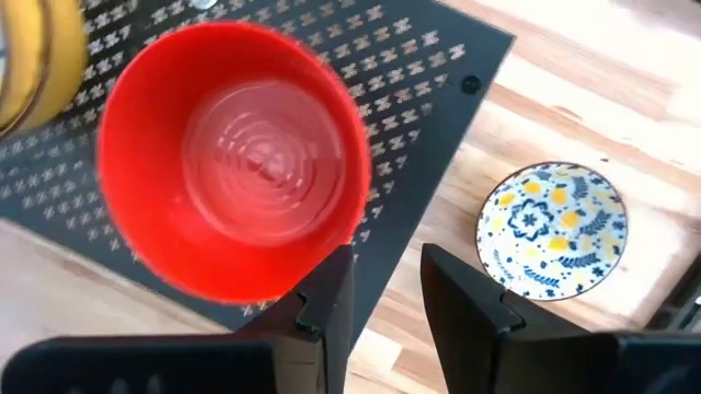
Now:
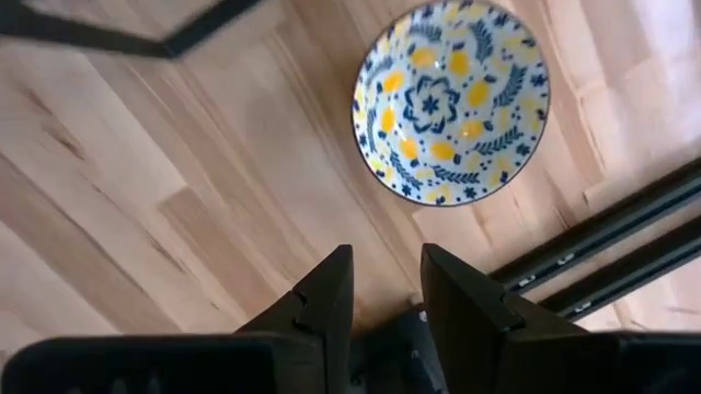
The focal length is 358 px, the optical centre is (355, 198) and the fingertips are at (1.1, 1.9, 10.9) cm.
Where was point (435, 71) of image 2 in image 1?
[538, 197]
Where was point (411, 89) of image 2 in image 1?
[517, 205]
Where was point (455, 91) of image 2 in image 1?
[550, 213]
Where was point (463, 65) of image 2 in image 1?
[561, 198]
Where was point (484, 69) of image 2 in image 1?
[577, 205]
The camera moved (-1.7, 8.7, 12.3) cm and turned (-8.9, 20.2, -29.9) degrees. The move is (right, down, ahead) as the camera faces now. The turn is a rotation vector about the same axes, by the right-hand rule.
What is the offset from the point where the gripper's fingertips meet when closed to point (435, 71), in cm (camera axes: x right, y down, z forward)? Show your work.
Match in image 1: (538, 197)
Lens distortion: small
Corrected for the turn = (538, 197) rotated by (8.9, -20.2, 29.9) degrees = (395, 198)
Parallax in y = 198 - 71 = 127 px
Pixels from centre = 198 - 198 = 0 px
Depth = (focal length * move down - pixels from centre * move ahead) / parallax = (358 * 8.7 - 0 * 12.3) / 127 = (3114.6 - 0) / 127 = 3114.6 / 127 = 24.5 cm
Right of the camera = (x - centre x) * depth / focal length = (435 - 355) * 24.5 / 358 = 5.5 cm
Down from the camera = (y - centre y) * depth / focal length = (71 - 198) * 24.5 / 358 = -8.7 cm
Offset = (right, down, depth) - fingertips = (5.5, -8.7, 24.5) - (1.1, 1.9, 10.9) = (4.4, -10.6, 13.6) cm
Would closing now pinch that exact spot? no
